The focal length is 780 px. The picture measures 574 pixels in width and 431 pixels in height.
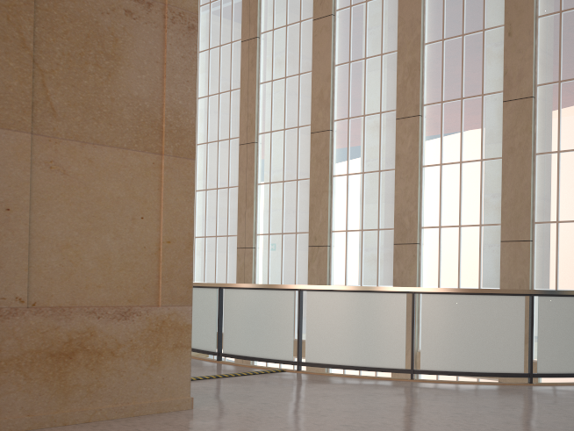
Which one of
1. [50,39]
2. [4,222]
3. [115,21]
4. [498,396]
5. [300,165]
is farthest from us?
[300,165]

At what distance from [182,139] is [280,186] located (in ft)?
47.0

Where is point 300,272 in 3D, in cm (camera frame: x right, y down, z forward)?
(43, 179, 2431)

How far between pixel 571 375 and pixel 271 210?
12932 mm

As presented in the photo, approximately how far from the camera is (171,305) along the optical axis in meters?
10.7

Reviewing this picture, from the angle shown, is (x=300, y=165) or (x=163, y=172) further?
(x=300, y=165)

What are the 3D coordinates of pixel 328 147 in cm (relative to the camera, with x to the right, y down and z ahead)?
(126, -205, 2367)

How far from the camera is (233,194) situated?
26849mm

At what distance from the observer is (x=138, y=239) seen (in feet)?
34.0

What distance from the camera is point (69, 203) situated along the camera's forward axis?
9695 millimetres

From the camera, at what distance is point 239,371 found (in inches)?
608

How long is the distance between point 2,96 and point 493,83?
551 inches

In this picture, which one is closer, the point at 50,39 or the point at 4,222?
the point at 4,222

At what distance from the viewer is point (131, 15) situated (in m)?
10.5

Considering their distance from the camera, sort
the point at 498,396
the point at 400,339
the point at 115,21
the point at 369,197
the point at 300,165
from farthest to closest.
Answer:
1. the point at 300,165
2. the point at 369,197
3. the point at 400,339
4. the point at 498,396
5. the point at 115,21

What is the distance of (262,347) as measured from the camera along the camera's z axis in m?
16.2

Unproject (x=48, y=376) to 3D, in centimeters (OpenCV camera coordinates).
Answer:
(-288, 194, 932)

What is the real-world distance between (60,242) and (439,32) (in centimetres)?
1464

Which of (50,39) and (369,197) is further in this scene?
(369,197)

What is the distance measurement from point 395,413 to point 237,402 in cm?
238

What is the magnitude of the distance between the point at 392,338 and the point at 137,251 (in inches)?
244

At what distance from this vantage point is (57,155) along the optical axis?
962 cm

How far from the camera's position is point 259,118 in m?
26.1
